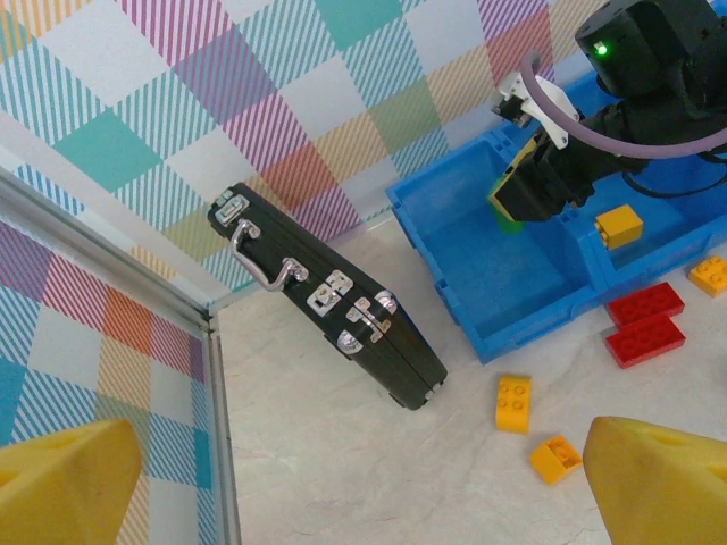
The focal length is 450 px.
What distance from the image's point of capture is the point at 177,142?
56.3cm

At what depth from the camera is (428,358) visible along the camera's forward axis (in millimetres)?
462

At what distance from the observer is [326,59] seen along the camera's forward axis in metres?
0.54

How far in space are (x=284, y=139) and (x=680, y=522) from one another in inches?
23.48

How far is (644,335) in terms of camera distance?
17.95 inches

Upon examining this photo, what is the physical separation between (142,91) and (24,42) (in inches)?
4.34

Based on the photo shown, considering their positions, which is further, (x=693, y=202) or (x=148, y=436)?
(x=148, y=436)

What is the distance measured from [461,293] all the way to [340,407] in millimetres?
216

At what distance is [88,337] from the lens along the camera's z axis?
0.56 meters

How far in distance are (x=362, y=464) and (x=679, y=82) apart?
47.2 cm

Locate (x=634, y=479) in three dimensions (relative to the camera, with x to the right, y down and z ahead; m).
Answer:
(0.049, 0.036, 0.078)

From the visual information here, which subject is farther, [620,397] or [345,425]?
[345,425]

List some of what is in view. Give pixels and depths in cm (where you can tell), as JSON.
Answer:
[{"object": "brick", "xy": [512, 226]}, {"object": "black case", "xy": [329, 301], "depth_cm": 39.0}]

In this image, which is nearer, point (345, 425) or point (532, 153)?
point (532, 153)

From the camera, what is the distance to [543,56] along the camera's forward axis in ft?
2.02

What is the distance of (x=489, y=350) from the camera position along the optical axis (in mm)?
476

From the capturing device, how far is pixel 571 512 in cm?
42.2

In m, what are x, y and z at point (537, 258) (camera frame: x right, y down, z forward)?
(0.230, -0.020, 0.566)
